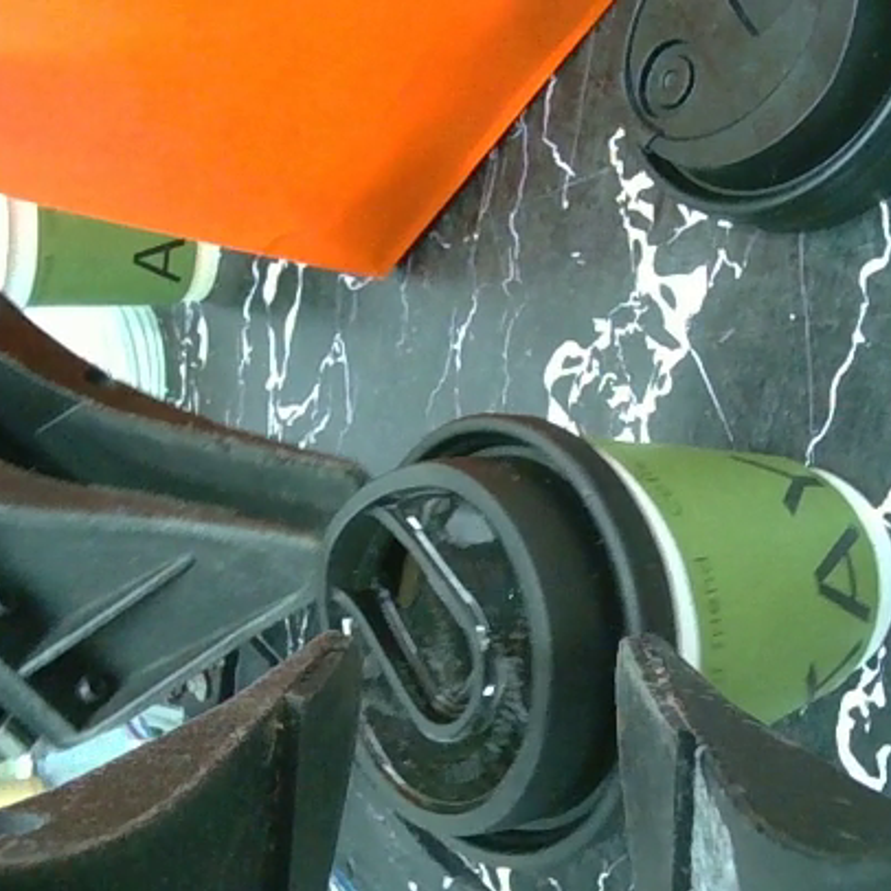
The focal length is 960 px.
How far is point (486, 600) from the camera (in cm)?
16.6
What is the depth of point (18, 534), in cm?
21.1
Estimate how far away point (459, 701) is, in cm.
17.6
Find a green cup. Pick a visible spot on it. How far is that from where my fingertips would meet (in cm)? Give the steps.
Where the fingertips would meet: pixel (480, 649), depth ≈ 14.9 cm
Green cup: pixel (86, 262), depth ≈ 47.3 cm
Forward = object depth - fingertip depth = 47.3 - 14.9 = 32.4 cm
Right of the fingertips ≈ -21.4 cm
Down from the fingertips ≈ -15.5 cm
Total distance = √(forward² + right² + down²) = √(32.4² + (-21.4)² + (-15.5)²) = 41.8 cm
